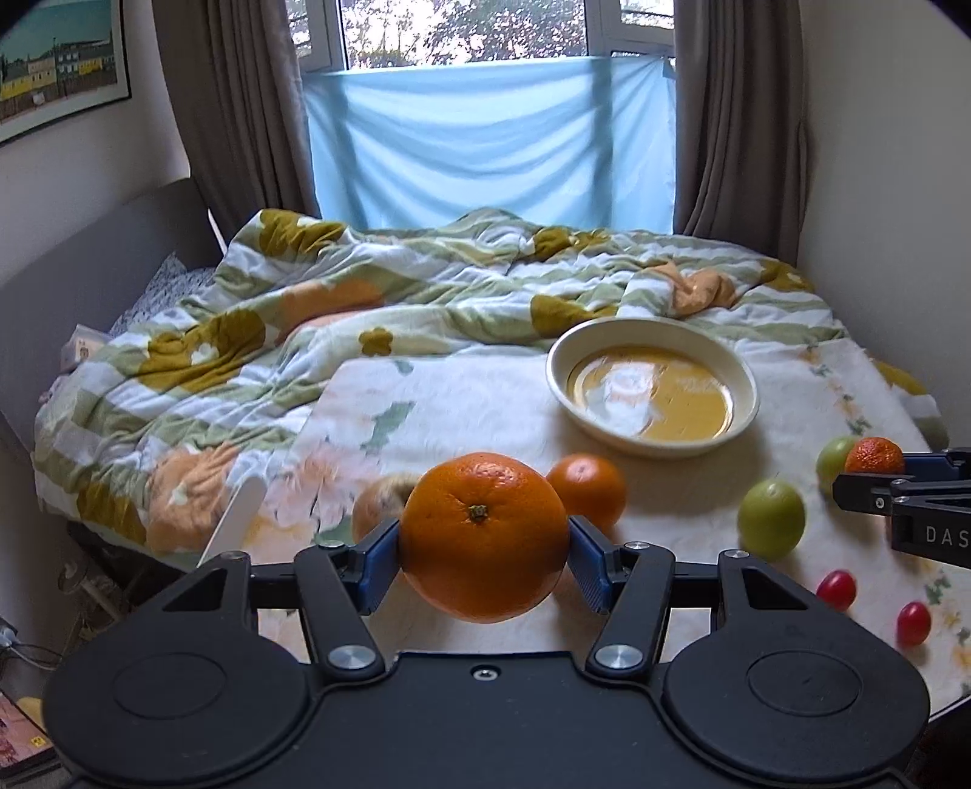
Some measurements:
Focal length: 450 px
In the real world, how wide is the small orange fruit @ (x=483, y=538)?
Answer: 2.0 in.
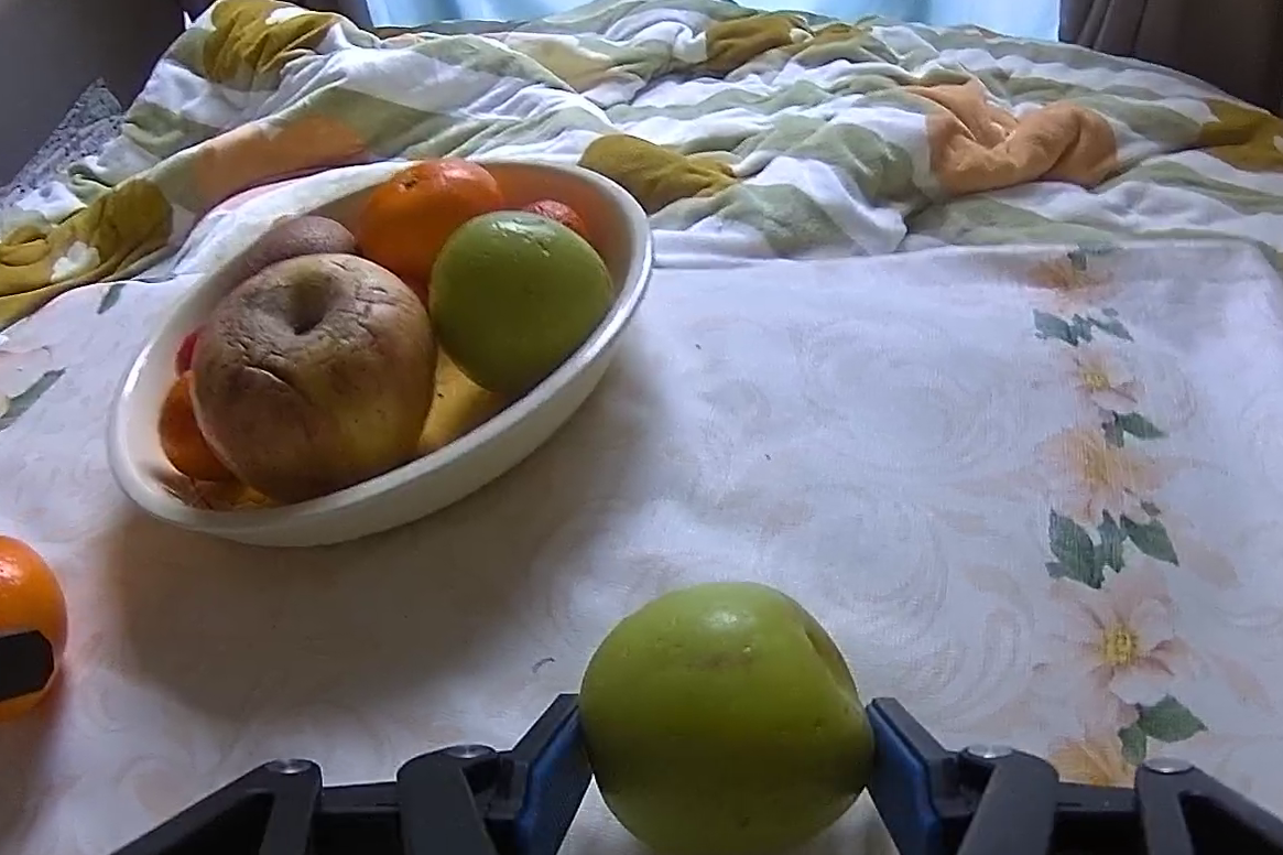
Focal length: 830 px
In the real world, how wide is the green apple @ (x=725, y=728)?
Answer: 1.6 in.
